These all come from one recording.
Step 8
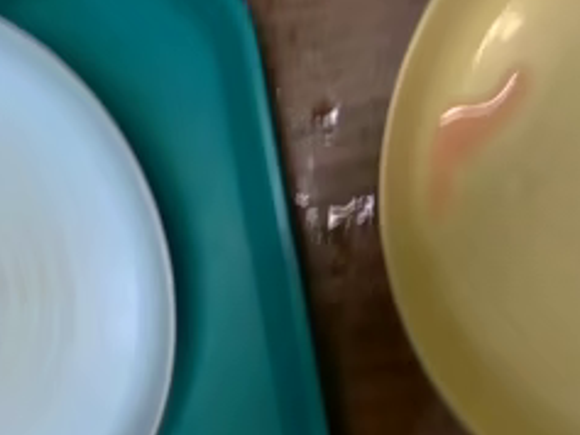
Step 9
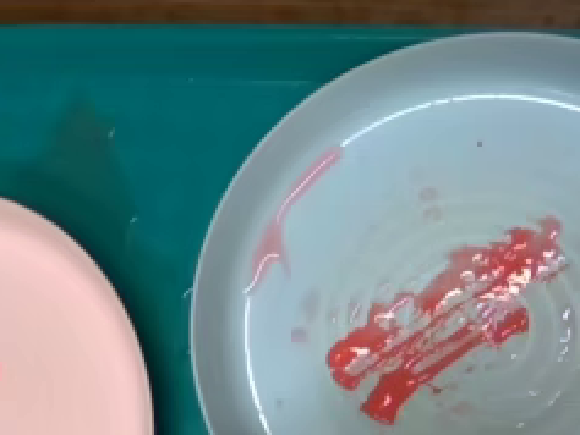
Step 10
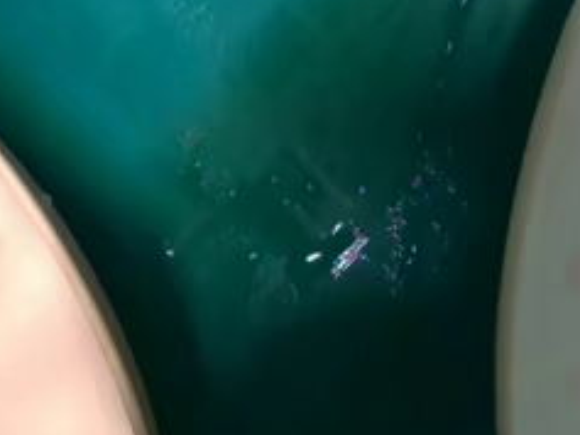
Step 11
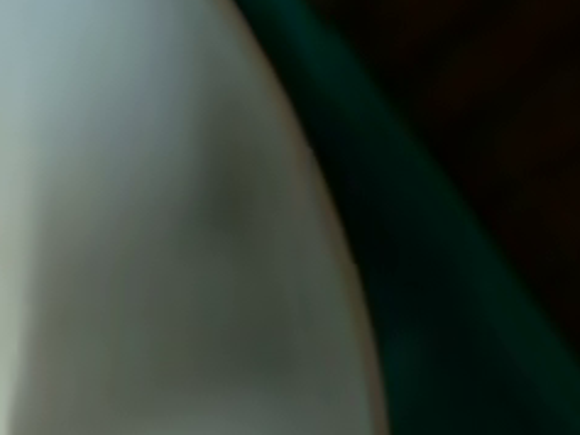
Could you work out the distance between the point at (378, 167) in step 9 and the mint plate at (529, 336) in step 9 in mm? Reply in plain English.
The point at (378, 167) in step 9 and the mint plate at (529, 336) in step 9 are 75 mm apart.
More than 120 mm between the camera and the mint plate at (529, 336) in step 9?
yes
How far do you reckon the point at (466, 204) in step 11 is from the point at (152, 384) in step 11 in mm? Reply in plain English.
The segment joining the point at (466, 204) in step 11 and the point at (152, 384) in step 11 has a length of 44 mm.
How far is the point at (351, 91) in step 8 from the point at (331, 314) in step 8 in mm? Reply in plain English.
The distance of the point at (351, 91) in step 8 from the point at (331, 314) in step 8 is about 63 mm.
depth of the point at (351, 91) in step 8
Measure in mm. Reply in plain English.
Relative to the camera, the point at (351, 91) in step 8 sits at a depth of 228 mm.
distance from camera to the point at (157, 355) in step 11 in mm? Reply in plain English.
The estimated depth of the point at (157, 355) in step 11 from the camera is 98 mm.
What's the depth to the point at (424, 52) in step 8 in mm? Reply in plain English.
Along the camera's viewing axis, the point at (424, 52) in step 8 is 211 mm out.
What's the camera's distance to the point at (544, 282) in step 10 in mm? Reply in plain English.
As far as I can tell, the point at (544, 282) in step 10 is 97 mm from the camera.
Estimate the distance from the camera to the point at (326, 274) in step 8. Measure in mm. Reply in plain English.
The photo places the point at (326, 274) in step 8 at a depth of 231 mm.
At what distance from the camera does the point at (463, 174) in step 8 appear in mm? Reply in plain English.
The range from the camera to the point at (463, 174) in step 8 is 223 mm.
